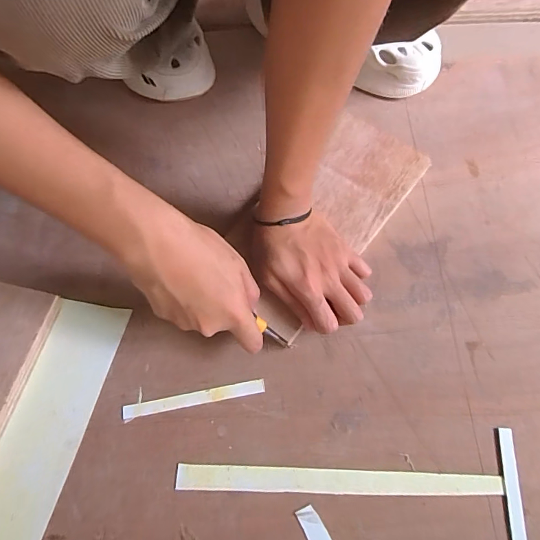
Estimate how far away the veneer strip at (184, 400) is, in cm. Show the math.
Endpoints: (122, 414), (264, 385)
True size ≈ 13.1 cm
Size in pixels = √((264 - 122)² + (414 - 385)²) = 145 px
Focal length ≈ 390 px
Depth = focal length · true size / size in pixels = 390 · 13.1 / 145 = 35.2 cm
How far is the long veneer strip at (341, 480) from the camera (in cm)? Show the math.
Endpoints: (176, 476), (504, 487)
True size ≈ 27.3 cm
Size in pixels = √((504 - 176)² + (487 - 476)²) = 328 px
Depth = focal length · true size / size in pixels = 390 · 27.3 / 328 = 32.5 cm
